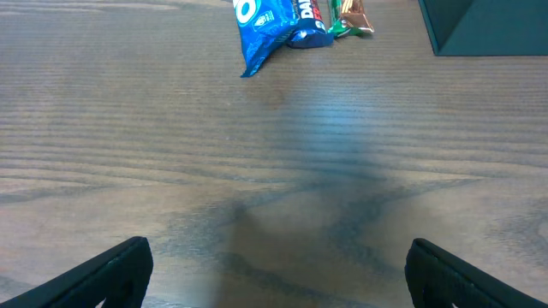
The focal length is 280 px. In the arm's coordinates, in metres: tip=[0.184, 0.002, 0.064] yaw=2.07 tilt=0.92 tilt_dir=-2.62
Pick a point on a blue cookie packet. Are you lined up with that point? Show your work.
Blue cookie packet: pixel (267, 18)
Going straight down, the gripper lands at: (278, 269)
Gap right in the picture ≈ -0.008 m
Gap up in the picture ≈ 0.161 m
Picture right, in the arm's axes = (cos(yaw), sin(yaw)) = (cos(2.07), sin(2.07)) = (-0.479, 0.878)
Picture up, in the arm's axes = (-sin(yaw), cos(yaw)) = (-0.878, -0.479)
Move = gap right × picture right + gap up × picture up = -0.008 × (-0.479, 0.878) + 0.161 × (-0.878, -0.479) = (-0.138, -0.084) m
New position = tip + move = (0.184, 0.002) + (-0.138, -0.084) = (0.046, -0.082) m
Length of the move = √((-0.138)² + (-0.084)²) = 0.162 m
Lined up (within 0.02 m)? 0.162 ≥ 0.02, so no
